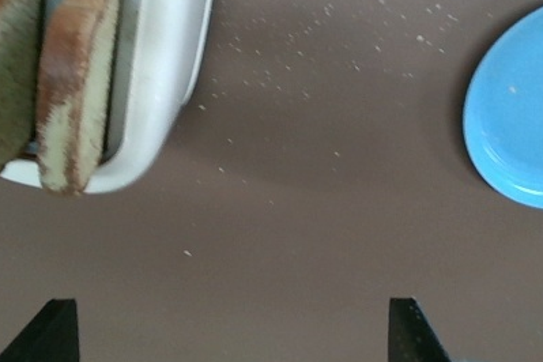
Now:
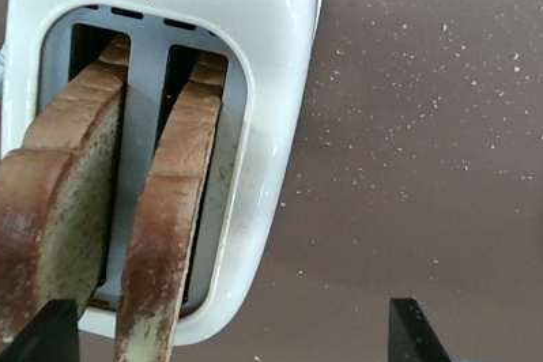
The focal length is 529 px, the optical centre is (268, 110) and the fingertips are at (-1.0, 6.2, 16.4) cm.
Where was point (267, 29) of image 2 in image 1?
out of view
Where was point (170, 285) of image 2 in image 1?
[76, 79]
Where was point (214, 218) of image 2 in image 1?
[124, 74]
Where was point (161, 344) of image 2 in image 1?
[71, 131]
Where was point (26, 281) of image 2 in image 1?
out of view
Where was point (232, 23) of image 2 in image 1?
out of view
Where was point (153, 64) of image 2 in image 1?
out of view
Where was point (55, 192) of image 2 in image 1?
out of view
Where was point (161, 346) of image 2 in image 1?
[72, 132]
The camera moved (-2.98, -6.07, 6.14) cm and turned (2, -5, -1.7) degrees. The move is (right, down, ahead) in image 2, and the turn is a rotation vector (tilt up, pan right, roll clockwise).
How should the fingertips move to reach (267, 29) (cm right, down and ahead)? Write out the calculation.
In image 1: out of view, so can't triangulate
Depth by eye: about 20.6 cm
Right of the camera = (x - centre x) * depth / focal length = (267 - 268) * 20.6 / 529 = 0.0 cm
Down from the camera = (y - centre y) * depth / focal length = (29 - 110) * 20.6 / 529 = -3.2 cm
From the fingertips = (right, down, depth) - fingertips = (0.0, -3.2, 20.6) - (-1.0, 6.2, 16.4) = (1.0, -9.4, 4.2) cm
Between the fingers? no
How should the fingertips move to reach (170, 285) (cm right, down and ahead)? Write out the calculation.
In image 1: (76, 79)
Lens distortion: small
Without the rotation = (76, 79) rotated by (-2, 5, 1.7) degrees = (128, 93)
Disparity in y = 93 - 285 = -192 px
Pixels from centre = 93 - 110 = -17 px
Depth = (focal length * move down - pixels from centre * move ahead) / disparity = (529 * (-6.07) - (-17) * 6.14) / (-192) = (-3211.03 - (-104.38)) / (-192) = -3106.65 / (-192) = 16.2 cm
Right of the camera = (x - centre x) * depth / focal length = (170 - 268) * 16.2 / 529 = -3.0 cm
Down from the camera = (y - centre y) * depth / focal length = (285 - 110) * 16.2 / 529 = 5.4 cm
From the fingertips = (right, down, depth) - fingertips = (-3.0, 5.4, 16.2) - (-1.0, 6.2, 16.4) = (-2.0, -0.8, -0.2) cm
Between the fingers? yes
